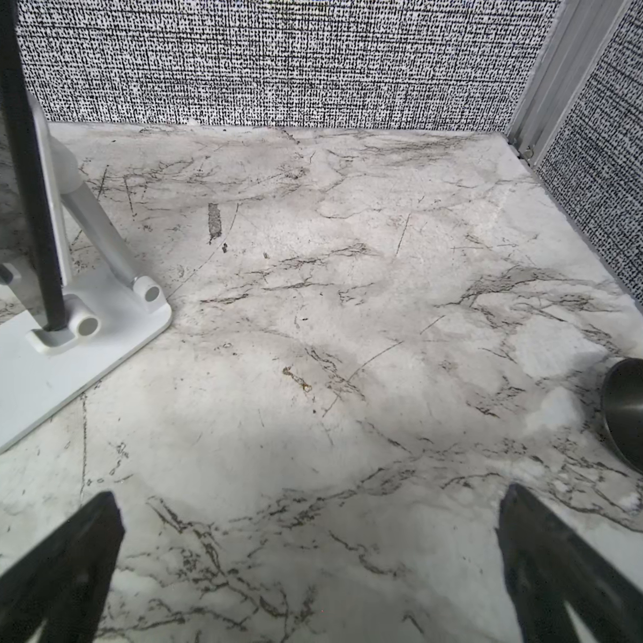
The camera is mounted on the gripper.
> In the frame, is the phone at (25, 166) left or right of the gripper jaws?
left
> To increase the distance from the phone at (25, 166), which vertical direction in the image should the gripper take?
down
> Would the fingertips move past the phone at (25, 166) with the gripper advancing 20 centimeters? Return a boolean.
True
